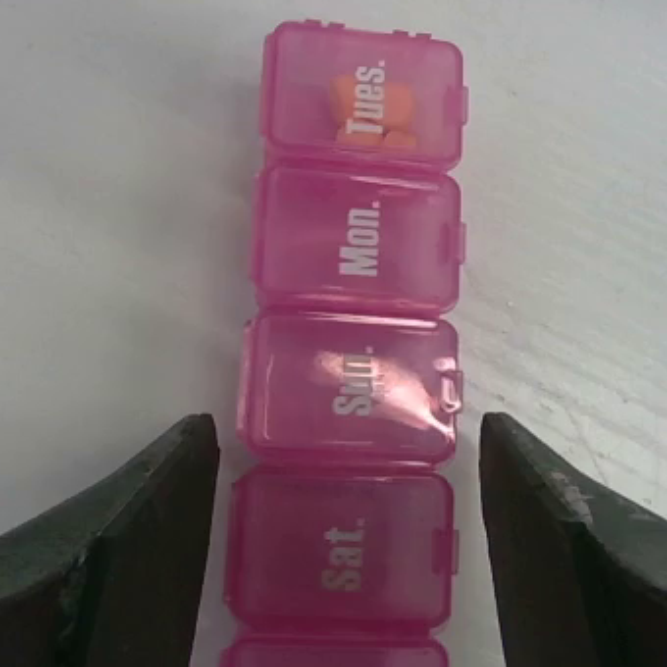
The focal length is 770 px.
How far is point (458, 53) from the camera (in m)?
0.150
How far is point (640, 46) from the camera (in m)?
0.179
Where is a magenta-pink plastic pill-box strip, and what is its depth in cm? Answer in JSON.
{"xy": [342, 538], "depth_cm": 13.0}
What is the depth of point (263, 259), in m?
0.139
